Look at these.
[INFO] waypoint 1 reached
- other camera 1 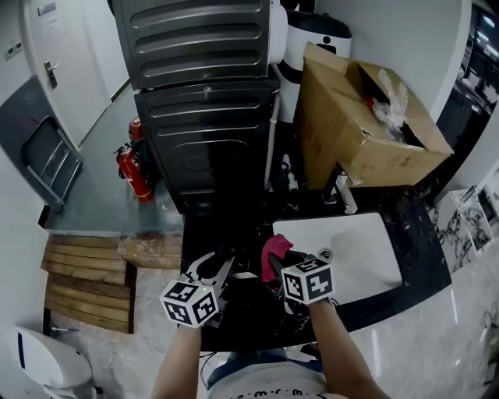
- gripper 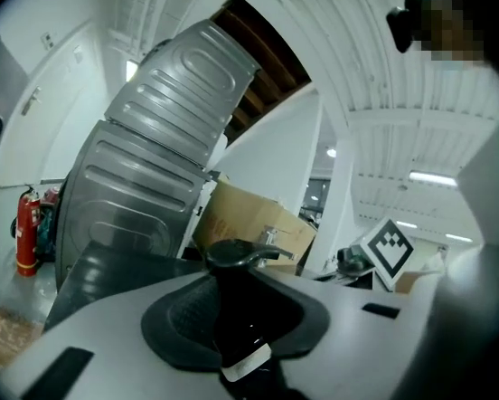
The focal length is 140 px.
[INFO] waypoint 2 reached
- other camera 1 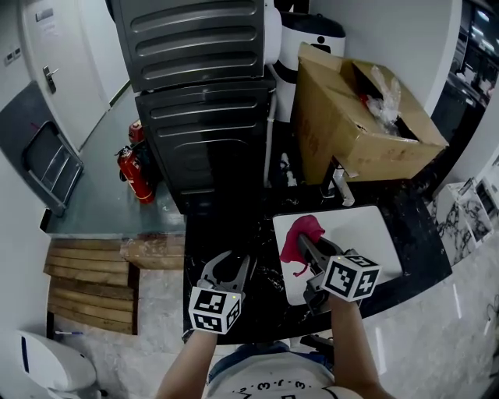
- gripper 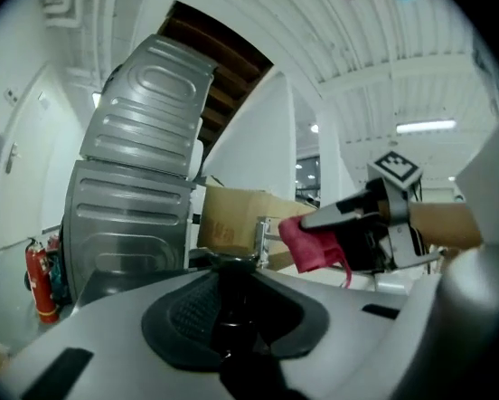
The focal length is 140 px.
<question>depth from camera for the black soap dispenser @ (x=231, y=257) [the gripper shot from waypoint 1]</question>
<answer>9.4 cm</answer>
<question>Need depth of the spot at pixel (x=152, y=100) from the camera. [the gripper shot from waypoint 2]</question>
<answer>43.8 cm</answer>
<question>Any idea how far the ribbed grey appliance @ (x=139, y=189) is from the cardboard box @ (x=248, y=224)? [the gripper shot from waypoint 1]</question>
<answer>46.2 cm</answer>
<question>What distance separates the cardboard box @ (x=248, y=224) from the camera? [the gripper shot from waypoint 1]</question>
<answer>59.0 cm</answer>
